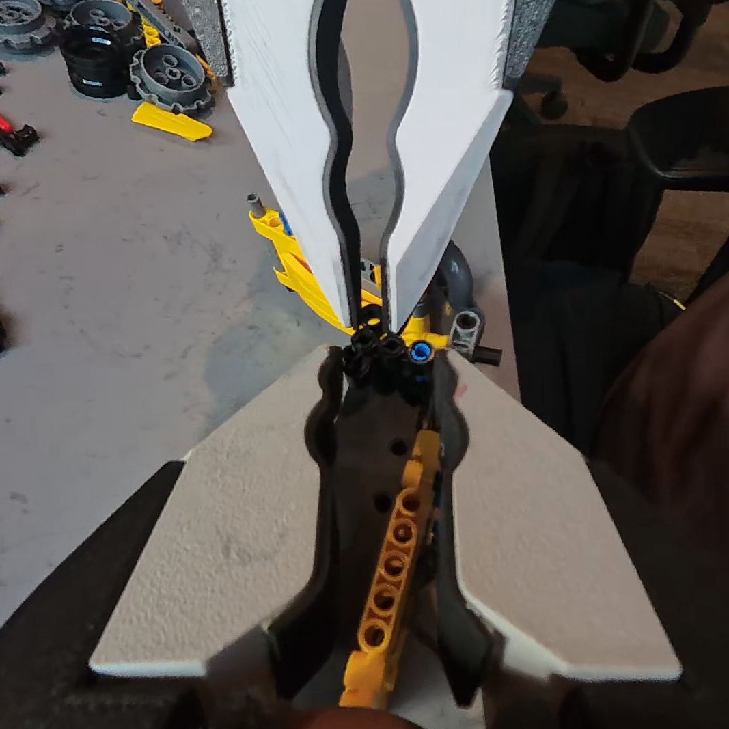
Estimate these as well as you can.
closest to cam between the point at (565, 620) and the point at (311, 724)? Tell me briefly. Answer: Going with the point at (565, 620).
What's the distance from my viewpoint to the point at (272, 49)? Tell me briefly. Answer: Approximately 127 mm.
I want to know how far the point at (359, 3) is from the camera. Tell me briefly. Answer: 393 mm or so.
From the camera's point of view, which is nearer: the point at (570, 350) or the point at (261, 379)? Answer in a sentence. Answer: Pretty sure it's the point at (261, 379).
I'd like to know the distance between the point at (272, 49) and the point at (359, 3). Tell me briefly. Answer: Estimated: 317 mm.
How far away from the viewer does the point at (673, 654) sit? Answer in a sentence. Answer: It's 60 mm away.
